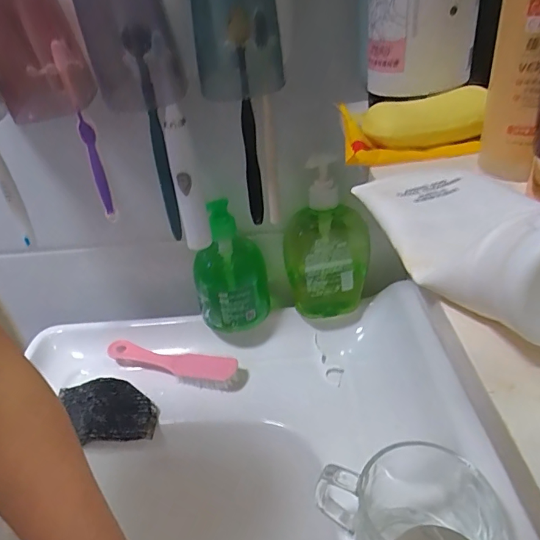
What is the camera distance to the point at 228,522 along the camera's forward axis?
43.6cm

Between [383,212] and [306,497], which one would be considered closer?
[383,212]

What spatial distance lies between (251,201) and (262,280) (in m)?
0.118

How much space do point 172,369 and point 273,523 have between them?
0.641 ft

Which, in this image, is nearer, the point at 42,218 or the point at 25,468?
the point at 25,468

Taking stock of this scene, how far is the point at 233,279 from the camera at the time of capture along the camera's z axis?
1.656 ft

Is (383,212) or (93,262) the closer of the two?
(383,212)

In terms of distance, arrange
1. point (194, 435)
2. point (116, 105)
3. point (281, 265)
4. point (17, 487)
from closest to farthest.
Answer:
point (17, 487) → point (116, 105) → point (194, 435) → point (281, 265)

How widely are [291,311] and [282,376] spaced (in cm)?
8.3

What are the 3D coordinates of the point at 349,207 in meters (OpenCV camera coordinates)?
(0.083, -0.066, 0.476)

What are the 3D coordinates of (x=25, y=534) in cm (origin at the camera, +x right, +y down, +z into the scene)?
(-16.1, 17.4, 27.4)

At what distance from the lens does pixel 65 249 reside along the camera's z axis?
1.812 feet

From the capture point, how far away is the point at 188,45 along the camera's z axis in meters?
0.340

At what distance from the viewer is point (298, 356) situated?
1.702 ft

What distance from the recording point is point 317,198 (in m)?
0.494

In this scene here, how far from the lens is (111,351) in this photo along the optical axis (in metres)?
0.535

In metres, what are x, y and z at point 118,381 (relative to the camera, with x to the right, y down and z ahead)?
(-0.175, 0.129, 0.496)

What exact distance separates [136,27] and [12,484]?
33.1 cm

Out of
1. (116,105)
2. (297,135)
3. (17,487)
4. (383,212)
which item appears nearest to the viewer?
(383,212)

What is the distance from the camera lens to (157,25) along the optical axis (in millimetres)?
328

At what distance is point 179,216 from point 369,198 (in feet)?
0.811

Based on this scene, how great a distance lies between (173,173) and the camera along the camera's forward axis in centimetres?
40.2
